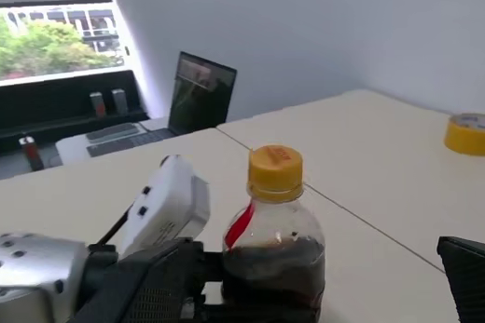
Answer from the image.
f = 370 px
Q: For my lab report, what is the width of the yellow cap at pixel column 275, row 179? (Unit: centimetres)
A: 2.8 centimeters.
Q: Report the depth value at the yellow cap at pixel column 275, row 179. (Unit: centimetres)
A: 18.9 centimeters.
